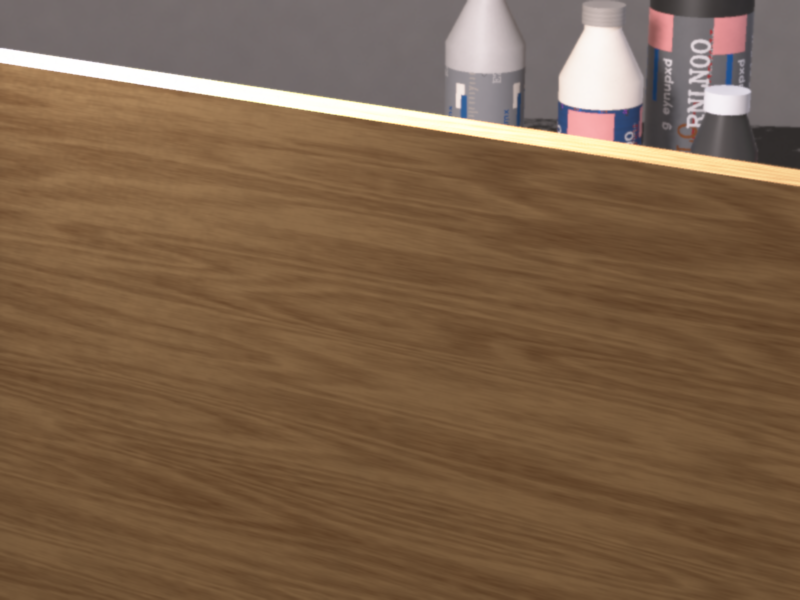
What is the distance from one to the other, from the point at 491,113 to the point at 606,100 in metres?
0.135

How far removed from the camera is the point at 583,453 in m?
0.819

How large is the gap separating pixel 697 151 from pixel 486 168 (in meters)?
0.637

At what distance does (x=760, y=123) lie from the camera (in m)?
4.742

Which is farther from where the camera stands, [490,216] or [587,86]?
[587,86]

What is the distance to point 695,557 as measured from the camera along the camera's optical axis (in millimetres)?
806

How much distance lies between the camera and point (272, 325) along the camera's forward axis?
88.0 centimetres

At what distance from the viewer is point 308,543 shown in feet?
2.959

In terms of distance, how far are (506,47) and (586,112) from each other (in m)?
0.122

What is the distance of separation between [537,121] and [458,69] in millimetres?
3183

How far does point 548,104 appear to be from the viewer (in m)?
4.775

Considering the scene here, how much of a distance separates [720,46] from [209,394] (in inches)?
29.40

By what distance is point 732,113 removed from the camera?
4.618 ft

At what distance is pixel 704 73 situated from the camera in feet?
5.102

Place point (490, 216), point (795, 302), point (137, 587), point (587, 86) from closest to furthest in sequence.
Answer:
1. point (795, 302)
2. point (490, 216)
3. point (137, 587)
4. point (587, 86)

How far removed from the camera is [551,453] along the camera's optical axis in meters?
0.827

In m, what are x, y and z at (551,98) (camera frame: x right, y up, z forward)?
(0.334, 0.444, 4.770)

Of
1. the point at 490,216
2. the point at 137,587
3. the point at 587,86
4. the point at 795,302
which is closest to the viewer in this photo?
the point at 795,302

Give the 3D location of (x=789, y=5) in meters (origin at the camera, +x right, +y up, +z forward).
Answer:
(0.838, 0.634, 4.654)

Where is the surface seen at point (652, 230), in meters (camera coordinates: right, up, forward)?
(0.091, 0.025, 0.778)
